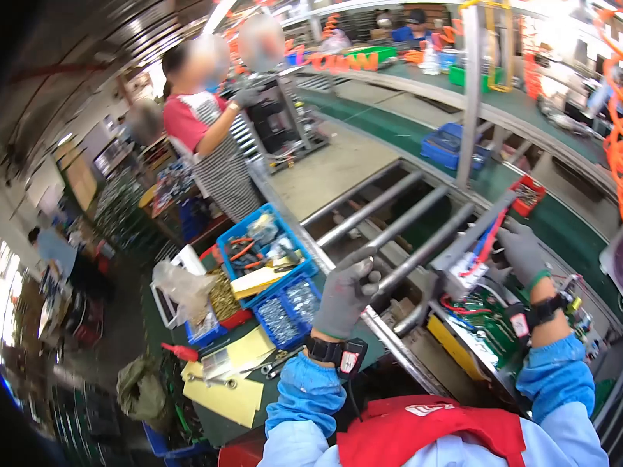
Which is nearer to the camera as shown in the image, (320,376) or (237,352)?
(320,376)

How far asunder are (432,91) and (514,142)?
2090 millimetres

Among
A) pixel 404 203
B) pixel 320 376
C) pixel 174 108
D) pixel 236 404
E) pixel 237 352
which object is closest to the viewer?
pixel 320 376

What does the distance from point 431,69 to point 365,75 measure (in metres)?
0.305

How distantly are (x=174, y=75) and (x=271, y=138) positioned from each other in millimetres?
669

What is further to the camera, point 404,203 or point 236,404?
point 404,203

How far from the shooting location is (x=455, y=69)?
0.630 metres

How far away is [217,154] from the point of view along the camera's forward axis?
1129 millimetres

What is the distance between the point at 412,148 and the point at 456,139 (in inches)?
10.66

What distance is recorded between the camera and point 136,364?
89.6 cm

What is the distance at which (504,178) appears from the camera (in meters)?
0.912

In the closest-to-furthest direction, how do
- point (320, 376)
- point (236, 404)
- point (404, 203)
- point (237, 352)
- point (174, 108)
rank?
point (320, 376) < point (236, 404) < point (237, 352) < point (174, 108) < point (404, 203)

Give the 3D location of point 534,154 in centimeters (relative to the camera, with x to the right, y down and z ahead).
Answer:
(183.6, -66.6, 124.8)

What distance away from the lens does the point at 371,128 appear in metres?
1.336

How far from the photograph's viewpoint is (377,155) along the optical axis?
3.800 ft

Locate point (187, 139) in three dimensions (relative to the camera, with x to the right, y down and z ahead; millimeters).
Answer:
(-559, -406, 893)

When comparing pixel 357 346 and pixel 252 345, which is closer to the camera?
pixel 357 346

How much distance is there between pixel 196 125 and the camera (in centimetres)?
86.1

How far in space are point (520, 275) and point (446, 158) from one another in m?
0.852

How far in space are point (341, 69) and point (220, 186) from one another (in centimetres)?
86.4

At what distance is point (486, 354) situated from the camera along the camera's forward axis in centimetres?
31.1

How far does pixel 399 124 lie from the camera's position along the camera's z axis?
1.305m

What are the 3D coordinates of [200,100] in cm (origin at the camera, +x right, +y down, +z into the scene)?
(-59.5, -67.8, 100.4)
